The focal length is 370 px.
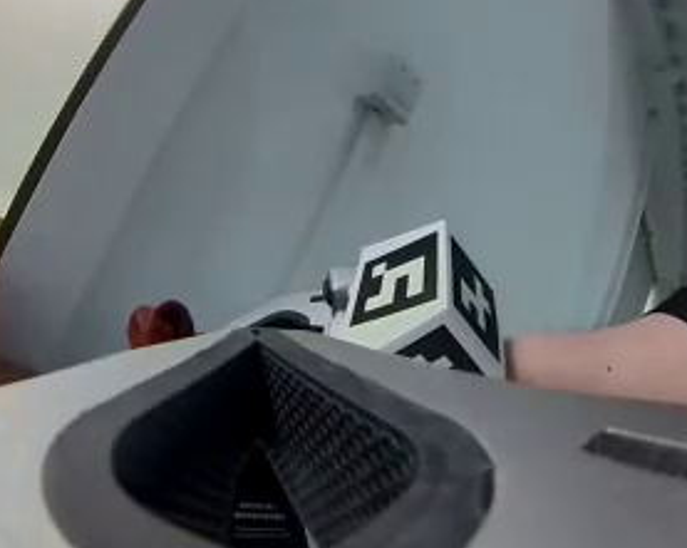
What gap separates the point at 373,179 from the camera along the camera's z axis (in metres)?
0.578

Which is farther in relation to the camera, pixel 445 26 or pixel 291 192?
pixel 445 26

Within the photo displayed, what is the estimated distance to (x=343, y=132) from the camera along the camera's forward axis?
1.677 ft

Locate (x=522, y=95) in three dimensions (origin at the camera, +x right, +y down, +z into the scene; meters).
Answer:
(0.434, -0.382, 0.795)

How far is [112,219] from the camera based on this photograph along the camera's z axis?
1.152ft

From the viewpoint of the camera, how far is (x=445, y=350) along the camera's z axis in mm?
186

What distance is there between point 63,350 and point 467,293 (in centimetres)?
42.1

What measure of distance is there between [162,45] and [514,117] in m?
0.773

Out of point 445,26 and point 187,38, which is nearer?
point 187,38

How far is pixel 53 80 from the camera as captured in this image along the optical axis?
1.527 feet

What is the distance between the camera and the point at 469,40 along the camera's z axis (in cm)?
62.8

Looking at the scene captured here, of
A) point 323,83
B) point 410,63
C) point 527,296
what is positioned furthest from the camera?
point 527,296

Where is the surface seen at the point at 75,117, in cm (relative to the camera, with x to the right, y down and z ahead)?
(-26.1, -14.0, 28.2)

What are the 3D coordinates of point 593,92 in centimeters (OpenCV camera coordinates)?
(88.3, -53.6, 111.1)

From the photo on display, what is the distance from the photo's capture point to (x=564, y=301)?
4.483 ft

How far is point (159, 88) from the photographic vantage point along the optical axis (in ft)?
1.066

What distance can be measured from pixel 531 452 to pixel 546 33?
1095 mm

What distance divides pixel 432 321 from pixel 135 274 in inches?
13.79

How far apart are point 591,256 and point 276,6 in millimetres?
1571

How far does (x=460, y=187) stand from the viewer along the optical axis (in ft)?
2.395

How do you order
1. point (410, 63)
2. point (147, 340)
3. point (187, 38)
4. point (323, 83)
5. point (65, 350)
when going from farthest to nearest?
1. point (410, 63)
2. point (323, 83)
3. point (65, 350)
4. point (187, 38)
5. point (147, 340)

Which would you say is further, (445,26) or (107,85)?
(445,26)

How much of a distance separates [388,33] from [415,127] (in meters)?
0.164
